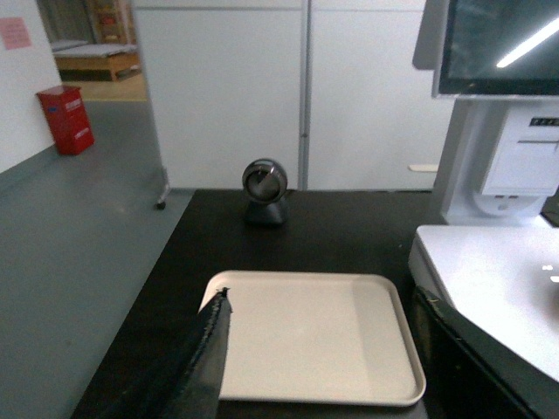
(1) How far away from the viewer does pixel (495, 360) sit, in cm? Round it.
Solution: Estimated at 7 centimeters.
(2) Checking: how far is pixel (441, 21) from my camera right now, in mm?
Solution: 451 millimeters or so.
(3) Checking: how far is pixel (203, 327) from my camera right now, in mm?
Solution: I'd estimate 82 millimeters.
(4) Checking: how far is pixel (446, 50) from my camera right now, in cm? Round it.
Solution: Pixel (446, 50) sits about 46 centimeters away.
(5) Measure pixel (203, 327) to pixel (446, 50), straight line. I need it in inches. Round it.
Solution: Around 20 inches, point to point.
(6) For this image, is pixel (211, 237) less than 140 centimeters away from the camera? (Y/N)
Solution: Y.
